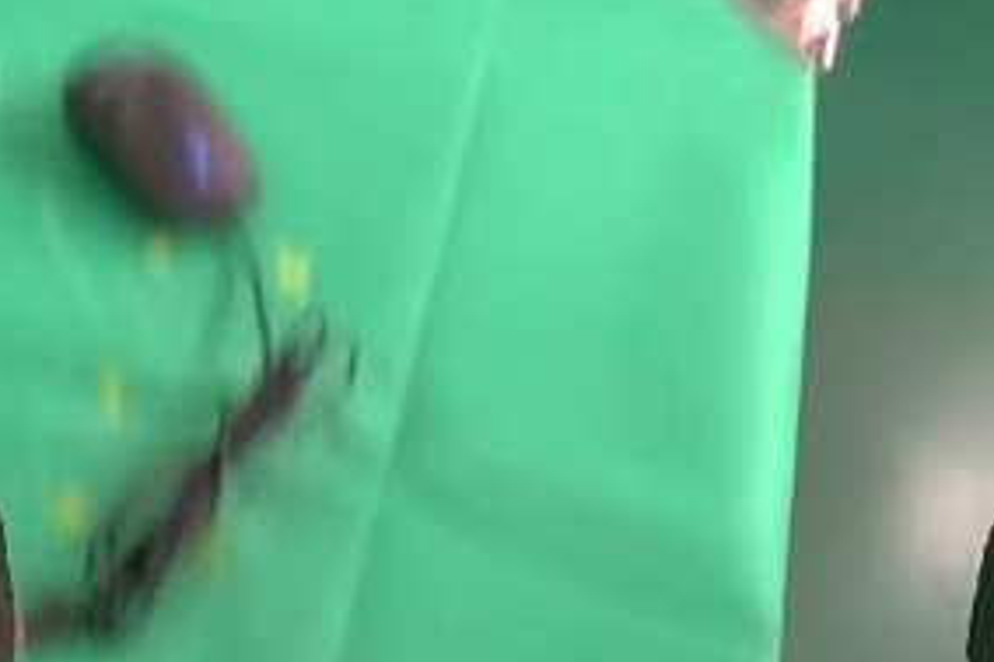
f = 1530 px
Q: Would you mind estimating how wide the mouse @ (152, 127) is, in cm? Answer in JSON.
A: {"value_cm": 5.3}
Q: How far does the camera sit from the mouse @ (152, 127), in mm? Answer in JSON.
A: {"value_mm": 623}
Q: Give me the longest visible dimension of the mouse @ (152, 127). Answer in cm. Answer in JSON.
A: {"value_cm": 9.3}
